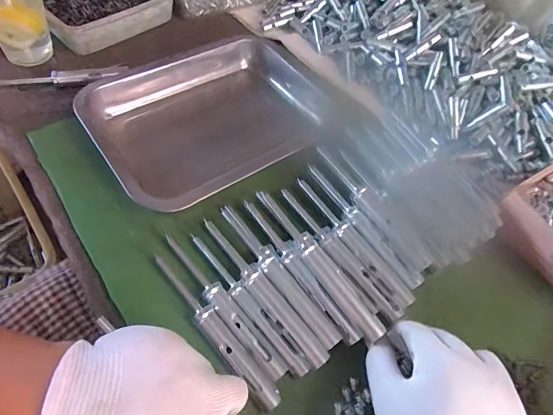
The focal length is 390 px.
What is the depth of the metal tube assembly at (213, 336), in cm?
32.0
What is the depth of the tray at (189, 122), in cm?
43.5
